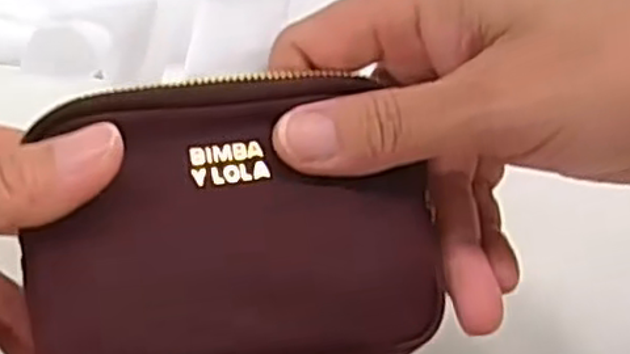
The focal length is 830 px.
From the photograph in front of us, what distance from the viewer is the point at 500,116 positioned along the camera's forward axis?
20.8cm

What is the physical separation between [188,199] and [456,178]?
0.279 feet

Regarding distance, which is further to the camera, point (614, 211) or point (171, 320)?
point (614, 211)

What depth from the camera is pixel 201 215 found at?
0.22 meters

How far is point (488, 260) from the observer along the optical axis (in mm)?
245

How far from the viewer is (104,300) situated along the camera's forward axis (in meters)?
0.20

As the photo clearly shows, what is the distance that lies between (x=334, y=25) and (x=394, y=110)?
3.4 cm

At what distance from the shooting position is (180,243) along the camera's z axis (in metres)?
0.21

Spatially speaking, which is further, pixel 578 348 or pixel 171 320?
pixel 578 348

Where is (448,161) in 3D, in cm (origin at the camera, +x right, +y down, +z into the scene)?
(4.1, -0.5, 25.8)

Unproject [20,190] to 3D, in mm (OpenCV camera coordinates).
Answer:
(-72, 3, 198)

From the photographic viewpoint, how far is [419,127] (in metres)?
0.22

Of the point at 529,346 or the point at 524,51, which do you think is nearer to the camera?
the point at 524,51

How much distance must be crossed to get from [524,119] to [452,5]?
1.44 inches

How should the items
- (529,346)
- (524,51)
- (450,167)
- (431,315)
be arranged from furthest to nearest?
(529,346)
(450,167)
(431,315)
(524,51)

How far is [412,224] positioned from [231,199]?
0.169ft

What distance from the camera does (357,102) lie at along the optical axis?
224mm

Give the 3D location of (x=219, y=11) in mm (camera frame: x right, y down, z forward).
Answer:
(-28, -49, 242)

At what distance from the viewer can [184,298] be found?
0.21 meters

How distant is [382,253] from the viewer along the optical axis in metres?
0.23

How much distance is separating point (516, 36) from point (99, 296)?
12.3 cm

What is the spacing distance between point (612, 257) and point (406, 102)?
0.620ft

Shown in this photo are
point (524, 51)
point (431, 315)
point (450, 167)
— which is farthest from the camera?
point (450, 167)
